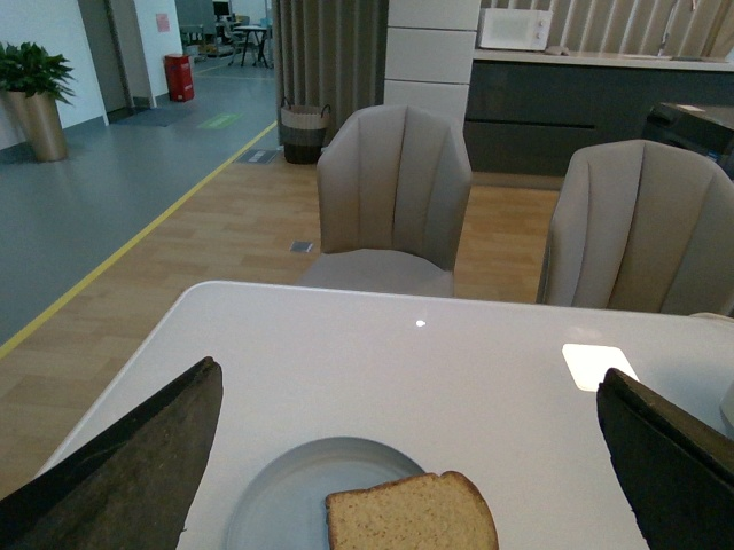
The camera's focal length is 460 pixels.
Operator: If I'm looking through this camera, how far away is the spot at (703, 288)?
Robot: Around 0.985 meters.
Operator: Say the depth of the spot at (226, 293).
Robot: Around 0.778 meters.
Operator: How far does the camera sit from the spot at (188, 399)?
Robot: Around 0.083 meters.
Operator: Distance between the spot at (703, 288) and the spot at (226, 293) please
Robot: Around 0.992 meters.
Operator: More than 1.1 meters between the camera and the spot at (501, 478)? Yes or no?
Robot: No.
